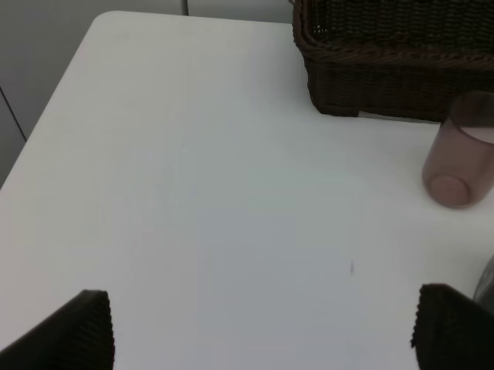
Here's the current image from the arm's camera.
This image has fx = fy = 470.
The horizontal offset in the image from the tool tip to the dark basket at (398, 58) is 139 millimetres right.
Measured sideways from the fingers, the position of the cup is 182 millimetres right.
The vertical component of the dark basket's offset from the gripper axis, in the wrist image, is 14 millimetres up.
